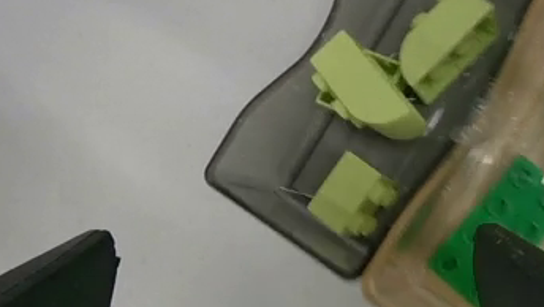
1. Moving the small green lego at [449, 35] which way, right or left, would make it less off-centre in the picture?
left
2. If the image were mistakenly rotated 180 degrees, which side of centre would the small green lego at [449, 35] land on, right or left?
left
